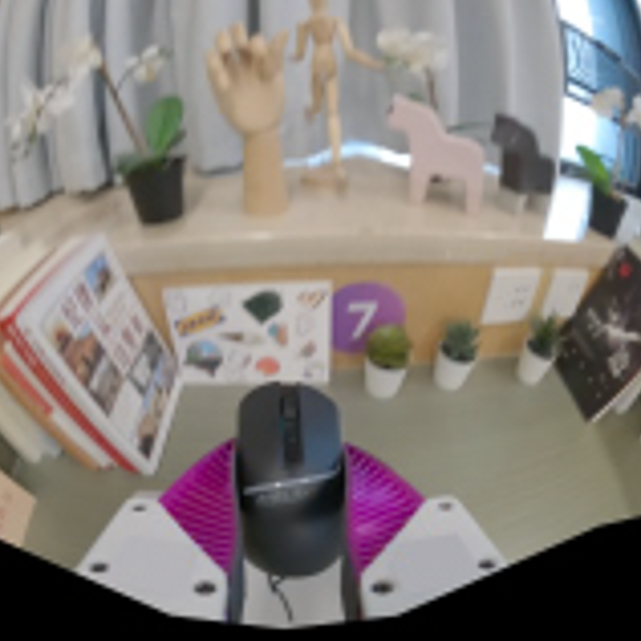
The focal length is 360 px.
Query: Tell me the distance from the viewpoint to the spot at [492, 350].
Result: 51.7 cm
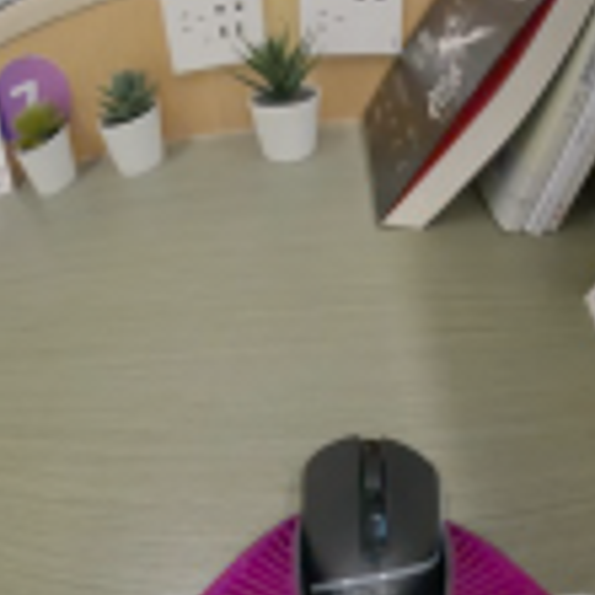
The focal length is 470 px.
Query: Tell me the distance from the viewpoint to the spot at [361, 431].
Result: 21.8 cm
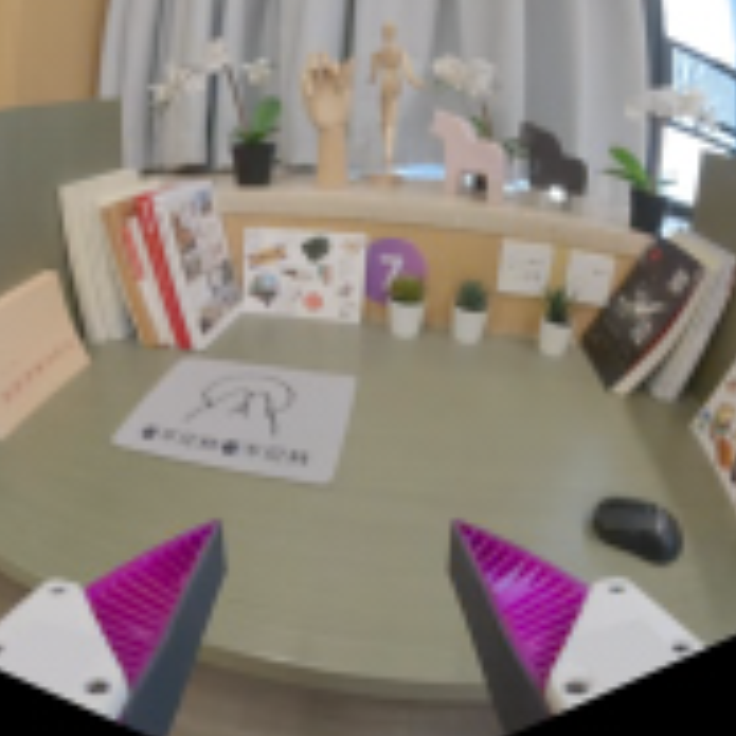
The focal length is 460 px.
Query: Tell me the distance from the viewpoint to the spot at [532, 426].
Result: 54.9 cm
